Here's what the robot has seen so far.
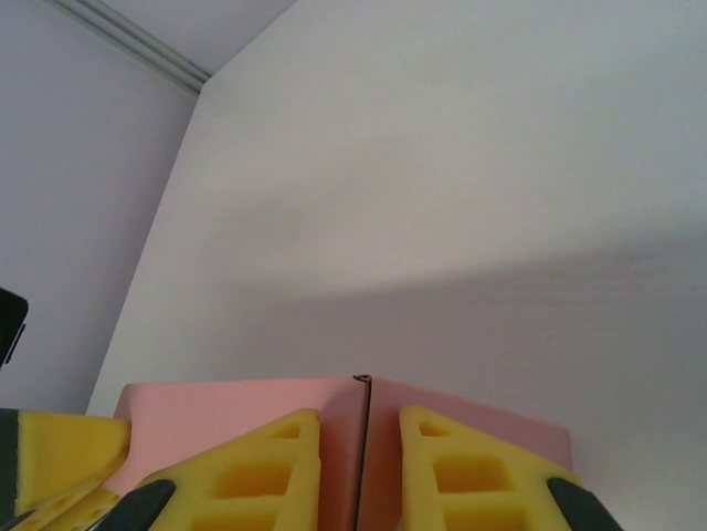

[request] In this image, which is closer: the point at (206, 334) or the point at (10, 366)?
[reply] The point at (206, 334).
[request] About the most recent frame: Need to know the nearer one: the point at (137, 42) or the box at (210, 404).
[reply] The box at (210, 404).
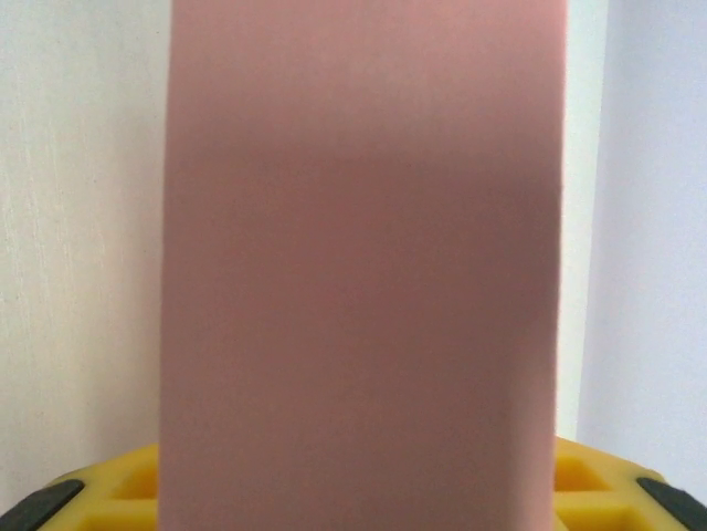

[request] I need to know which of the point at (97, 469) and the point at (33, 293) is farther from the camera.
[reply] The point at (33, 293).
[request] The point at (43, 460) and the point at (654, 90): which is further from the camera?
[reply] The point at (654, 90).
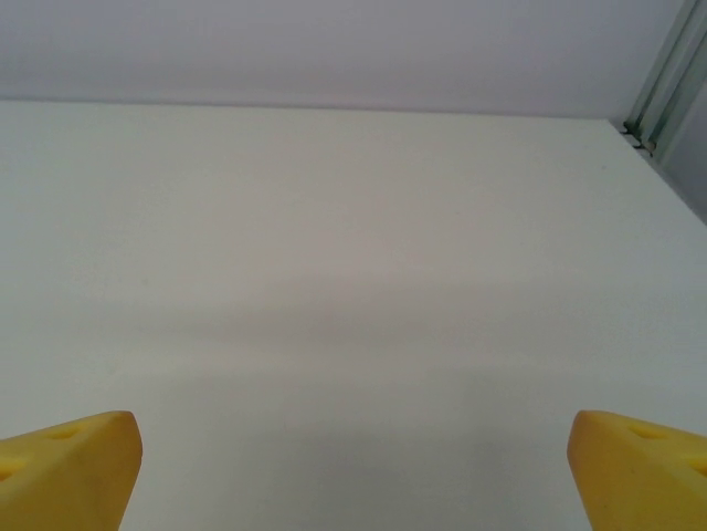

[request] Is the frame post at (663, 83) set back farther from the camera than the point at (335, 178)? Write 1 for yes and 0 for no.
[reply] 1
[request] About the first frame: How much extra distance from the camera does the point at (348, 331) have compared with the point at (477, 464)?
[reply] 16.9 centimetres.
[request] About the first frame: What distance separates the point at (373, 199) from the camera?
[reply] 26.5 centimetres.
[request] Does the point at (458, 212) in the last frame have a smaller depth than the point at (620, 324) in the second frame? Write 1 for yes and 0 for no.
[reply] 1
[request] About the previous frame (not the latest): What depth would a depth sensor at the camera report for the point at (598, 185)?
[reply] 41.0 centimetres.
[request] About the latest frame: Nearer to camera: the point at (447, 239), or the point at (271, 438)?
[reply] The point at (271, 438).
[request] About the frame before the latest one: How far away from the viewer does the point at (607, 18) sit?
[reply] 37.8 centimetres.
